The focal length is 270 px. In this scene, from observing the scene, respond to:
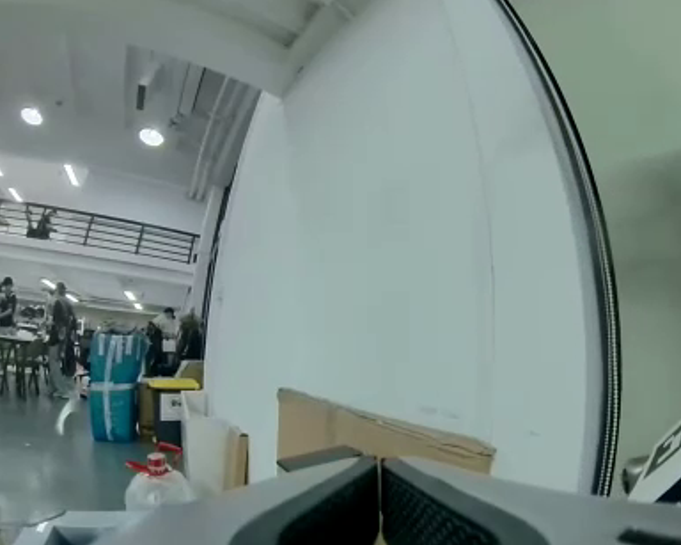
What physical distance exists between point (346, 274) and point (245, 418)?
2.660 feet

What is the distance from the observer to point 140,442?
1711 millimetres

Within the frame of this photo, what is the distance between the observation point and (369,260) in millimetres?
495

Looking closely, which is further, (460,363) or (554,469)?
(460,363)

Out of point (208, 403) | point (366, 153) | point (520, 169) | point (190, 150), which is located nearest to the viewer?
point (520, 169)

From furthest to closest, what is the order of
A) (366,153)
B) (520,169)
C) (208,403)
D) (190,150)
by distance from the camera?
(190,150), (208,403), (366,153), (520,169)

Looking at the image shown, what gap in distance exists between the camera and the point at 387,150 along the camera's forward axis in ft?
1.763

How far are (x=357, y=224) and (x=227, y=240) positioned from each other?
1744mm

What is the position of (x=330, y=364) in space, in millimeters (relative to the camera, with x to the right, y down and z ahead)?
(-23, 188, 528)

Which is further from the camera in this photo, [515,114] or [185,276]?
[185,276]

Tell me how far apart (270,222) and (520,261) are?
1.039 m

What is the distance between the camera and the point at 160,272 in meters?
5.615

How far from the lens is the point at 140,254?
5.439 meters

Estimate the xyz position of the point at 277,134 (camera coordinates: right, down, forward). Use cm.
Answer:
(-37.9, -82.2, 156.0)

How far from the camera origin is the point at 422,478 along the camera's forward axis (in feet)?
0.234

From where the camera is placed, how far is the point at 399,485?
0.075m

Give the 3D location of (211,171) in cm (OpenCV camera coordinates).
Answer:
(-299.9, -241.7, 611.2)

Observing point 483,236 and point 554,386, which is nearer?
point 554,386

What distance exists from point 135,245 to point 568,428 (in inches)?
282.54

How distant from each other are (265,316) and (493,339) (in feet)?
2.728

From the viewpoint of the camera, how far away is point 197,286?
17.582ft

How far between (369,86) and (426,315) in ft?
2.295

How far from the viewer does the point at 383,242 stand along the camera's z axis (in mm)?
471
